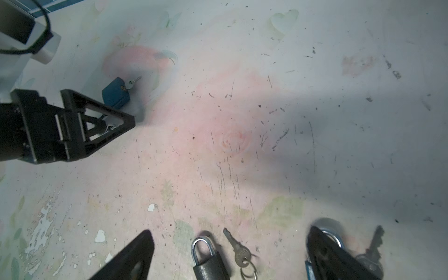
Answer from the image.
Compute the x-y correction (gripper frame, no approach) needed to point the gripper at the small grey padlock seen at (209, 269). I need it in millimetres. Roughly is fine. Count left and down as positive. (18, 95)
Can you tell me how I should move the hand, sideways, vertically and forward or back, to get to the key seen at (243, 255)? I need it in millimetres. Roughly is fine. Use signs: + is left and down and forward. (-18, 83, 39)
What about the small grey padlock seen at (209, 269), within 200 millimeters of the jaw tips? yes
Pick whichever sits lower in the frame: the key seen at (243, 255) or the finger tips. the key seen at (243, 255)
